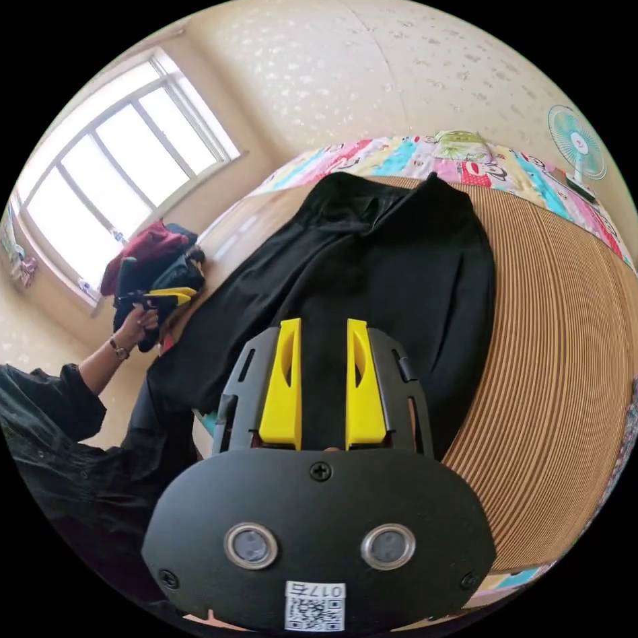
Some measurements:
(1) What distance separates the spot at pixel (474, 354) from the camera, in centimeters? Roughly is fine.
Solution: 21 centimeters.
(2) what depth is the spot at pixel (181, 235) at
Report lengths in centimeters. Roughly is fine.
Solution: Approximately 57 centimeters.
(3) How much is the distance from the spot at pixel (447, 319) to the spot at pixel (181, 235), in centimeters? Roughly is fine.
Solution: I get 86 centimeters.
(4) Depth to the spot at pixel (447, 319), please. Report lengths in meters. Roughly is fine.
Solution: It's roughly 0.26 meters from the lens.
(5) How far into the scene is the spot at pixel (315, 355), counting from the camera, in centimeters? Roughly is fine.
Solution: Maybe 31 centimeters.
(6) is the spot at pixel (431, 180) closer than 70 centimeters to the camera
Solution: Yes
